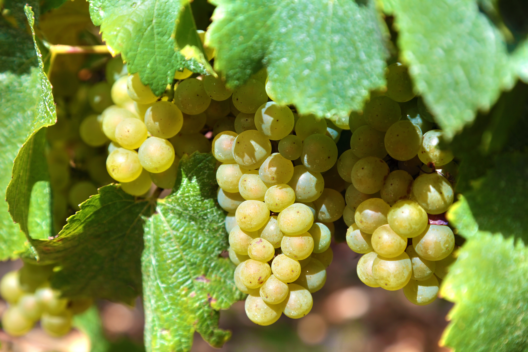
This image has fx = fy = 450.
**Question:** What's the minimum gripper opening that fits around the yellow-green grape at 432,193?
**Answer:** ~0.014 m

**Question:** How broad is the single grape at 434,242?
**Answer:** ~0.014 m

